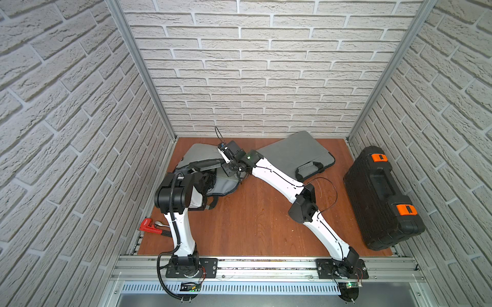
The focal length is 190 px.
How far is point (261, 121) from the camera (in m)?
1.186
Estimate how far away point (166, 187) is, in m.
0.583
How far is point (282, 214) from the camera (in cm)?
90.7
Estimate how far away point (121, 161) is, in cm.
77.4
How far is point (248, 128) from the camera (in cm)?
122.5
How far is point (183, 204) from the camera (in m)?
0.552
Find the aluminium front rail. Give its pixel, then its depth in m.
(129, 267), 0.768 m
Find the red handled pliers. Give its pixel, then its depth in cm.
(146, 225), 85.1 cm
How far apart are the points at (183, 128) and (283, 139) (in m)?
0.662
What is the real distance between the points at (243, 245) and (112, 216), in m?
0.541
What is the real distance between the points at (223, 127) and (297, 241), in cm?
79.6
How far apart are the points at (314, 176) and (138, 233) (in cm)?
94.2
